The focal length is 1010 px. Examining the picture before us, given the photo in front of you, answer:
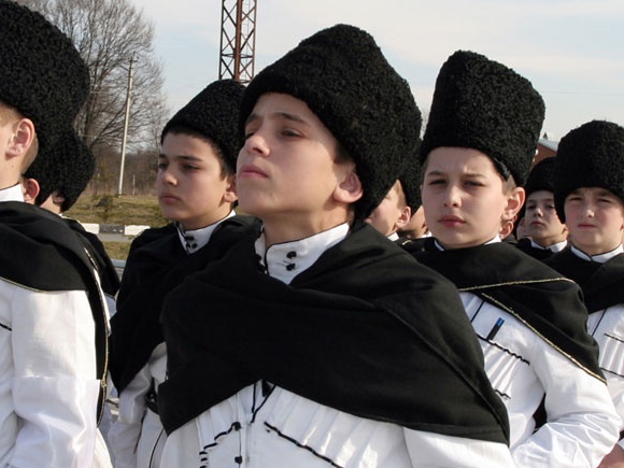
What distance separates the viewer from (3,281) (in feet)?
8.47

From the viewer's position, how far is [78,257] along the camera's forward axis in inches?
105

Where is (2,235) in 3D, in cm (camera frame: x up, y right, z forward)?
(0, -81, 260)

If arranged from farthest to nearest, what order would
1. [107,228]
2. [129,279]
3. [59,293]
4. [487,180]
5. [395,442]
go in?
[107,228] → [129,279] → [487,180] → [59,293] → [395,442]

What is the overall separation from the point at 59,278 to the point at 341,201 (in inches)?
30.9

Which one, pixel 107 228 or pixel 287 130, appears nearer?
pixel 287 130

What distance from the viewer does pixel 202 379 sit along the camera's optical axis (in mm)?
2267

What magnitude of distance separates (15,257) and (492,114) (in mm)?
1559

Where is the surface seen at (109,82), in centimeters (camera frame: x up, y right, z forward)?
(836, -1118, 5518)

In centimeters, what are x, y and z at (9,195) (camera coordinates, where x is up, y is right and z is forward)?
(11, -86, 282)

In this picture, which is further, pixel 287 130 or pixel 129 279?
pixel 129 279

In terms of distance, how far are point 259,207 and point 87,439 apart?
31.1 inches

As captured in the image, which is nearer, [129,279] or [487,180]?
[487,180]

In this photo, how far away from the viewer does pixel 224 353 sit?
224 cm

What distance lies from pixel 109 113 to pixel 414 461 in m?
54.6

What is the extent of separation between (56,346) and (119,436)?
1.45 metres

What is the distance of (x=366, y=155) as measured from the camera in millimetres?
2316

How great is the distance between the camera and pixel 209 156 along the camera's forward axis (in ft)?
13.6

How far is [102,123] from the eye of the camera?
5525 centimetres

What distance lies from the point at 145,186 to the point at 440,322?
5458 centimetres

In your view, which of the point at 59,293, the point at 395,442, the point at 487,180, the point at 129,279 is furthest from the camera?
the point at 129,279

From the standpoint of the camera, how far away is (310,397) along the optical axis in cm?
214

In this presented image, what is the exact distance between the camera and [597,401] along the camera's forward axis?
3.26 meters
